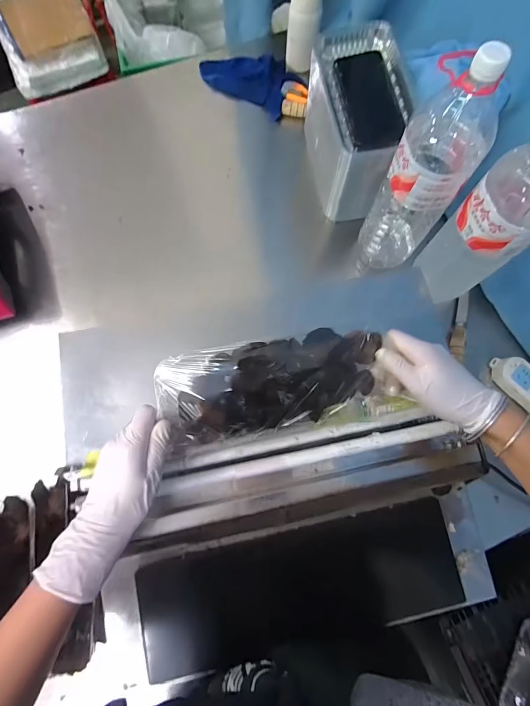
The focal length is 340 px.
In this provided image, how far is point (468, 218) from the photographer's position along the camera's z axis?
442 millimetres

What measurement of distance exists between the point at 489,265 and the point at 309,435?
345 mm

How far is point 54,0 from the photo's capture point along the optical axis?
1116 mm

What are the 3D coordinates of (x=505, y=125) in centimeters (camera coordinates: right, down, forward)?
(36.2, -34.3, 50.8)

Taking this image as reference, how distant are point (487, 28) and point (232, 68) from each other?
48.2 centimetres

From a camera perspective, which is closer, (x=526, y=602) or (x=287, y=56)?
(x=526, y=602)

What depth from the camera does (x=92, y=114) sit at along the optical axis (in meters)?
0.80

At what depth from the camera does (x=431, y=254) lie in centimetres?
55.5

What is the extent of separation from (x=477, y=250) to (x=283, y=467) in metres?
0.38

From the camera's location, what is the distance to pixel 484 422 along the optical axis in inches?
12.04

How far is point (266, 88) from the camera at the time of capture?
2.341ft

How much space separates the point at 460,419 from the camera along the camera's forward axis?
12.26 inches

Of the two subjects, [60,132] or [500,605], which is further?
[60,132]

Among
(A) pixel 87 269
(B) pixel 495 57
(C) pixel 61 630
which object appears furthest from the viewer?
(A) pixel 87 269

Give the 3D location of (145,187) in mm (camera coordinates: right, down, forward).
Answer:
(-342, -475, 971)

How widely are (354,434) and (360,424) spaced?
1.8 centimetres

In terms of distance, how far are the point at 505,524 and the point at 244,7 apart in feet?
3.75

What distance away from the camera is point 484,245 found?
43.8cm

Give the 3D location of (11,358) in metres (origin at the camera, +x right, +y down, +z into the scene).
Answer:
(-0.446, 0.009, 0.592)

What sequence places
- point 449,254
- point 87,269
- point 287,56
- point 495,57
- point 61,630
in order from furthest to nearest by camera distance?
1. point 287,56
2. point 87,269
3. point 449,254
4. point 495,57
5. point 61,630

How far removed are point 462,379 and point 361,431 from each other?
13.2cm

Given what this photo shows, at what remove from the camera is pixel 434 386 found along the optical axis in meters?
0.32

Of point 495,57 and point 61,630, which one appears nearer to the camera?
point 61,630
